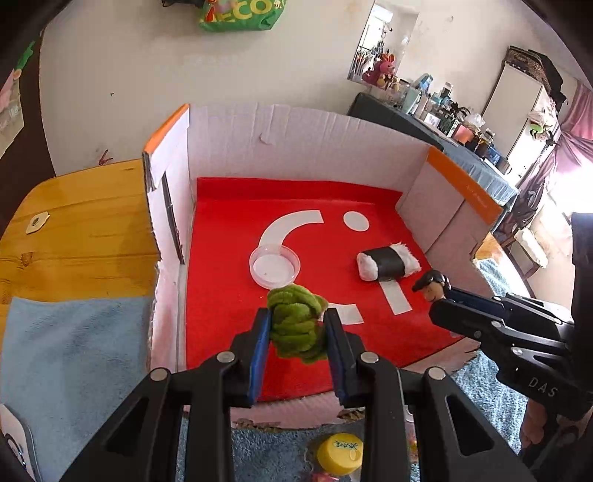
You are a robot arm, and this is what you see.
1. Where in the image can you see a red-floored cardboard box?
(230, 207)
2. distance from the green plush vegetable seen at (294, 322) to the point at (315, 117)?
about 18.1 cm
